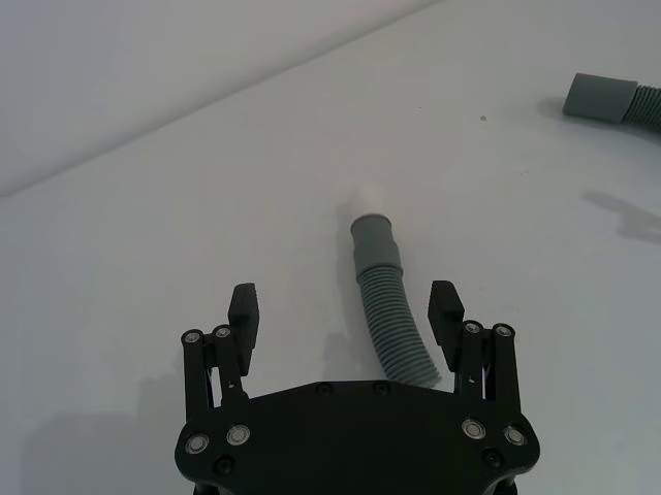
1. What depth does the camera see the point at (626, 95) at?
about 11.4 inches
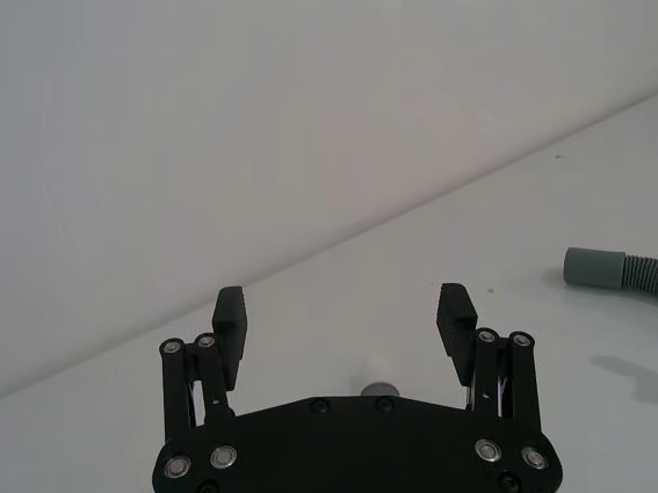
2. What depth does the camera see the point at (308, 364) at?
about 14.8 inches
